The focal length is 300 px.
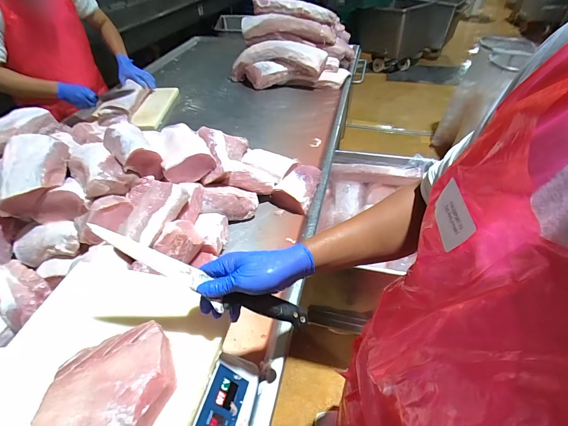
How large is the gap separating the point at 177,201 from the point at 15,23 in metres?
1.01

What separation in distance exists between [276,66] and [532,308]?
4.913 feet

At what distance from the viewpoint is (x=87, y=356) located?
1.269 ft

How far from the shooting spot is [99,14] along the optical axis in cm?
130.5

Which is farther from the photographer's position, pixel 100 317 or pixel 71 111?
pixel 71 111

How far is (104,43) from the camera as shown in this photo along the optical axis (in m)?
1.35

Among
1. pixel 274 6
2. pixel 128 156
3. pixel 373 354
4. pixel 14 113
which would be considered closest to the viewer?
pixel 373 354

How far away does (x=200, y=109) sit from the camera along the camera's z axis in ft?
4.71

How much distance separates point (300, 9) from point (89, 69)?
946 mm

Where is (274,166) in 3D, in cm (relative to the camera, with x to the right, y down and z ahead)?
(-3.1, -15.3, 101.2)

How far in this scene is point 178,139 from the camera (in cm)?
77.8

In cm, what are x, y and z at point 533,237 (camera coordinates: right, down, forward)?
(13.9, 1.4, 16.1)

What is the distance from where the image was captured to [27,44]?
114.2 cm

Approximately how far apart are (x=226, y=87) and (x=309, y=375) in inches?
56.26

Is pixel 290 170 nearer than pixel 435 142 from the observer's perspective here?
Yes

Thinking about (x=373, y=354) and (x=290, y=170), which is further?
(x=290, y=170)

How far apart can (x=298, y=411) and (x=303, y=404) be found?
0.115 ft

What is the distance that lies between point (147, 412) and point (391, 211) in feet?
1.28

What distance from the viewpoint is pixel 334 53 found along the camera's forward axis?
1486 mm

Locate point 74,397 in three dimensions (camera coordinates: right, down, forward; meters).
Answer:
(-0.236, 0.209, 0.342)

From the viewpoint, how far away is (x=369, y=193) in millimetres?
1243

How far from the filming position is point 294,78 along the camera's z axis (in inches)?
58.72

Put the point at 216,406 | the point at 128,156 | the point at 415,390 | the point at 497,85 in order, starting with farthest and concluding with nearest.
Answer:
1. the point at 497,85
2. the point at 128,156
3. the point at 216,406
4. the point at 415,390
